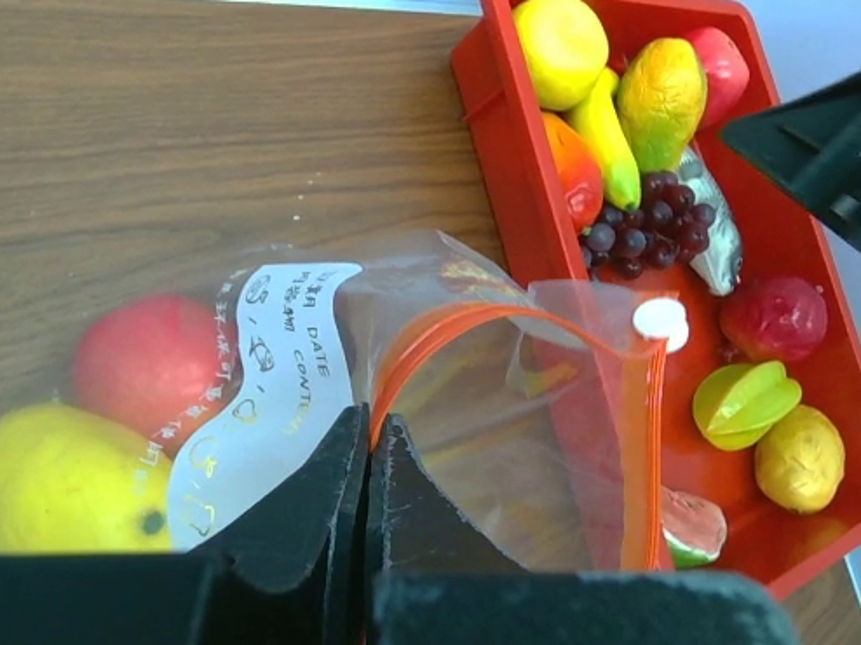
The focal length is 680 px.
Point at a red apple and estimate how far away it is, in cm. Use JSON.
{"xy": [724, 63], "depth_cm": 53.7}
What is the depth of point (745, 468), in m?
0.550
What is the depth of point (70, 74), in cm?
36.1
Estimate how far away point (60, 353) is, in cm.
32.8
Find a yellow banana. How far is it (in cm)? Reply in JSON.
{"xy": [593, 119], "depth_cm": 47.3}
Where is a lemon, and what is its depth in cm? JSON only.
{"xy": [802, 454], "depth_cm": 51.5}
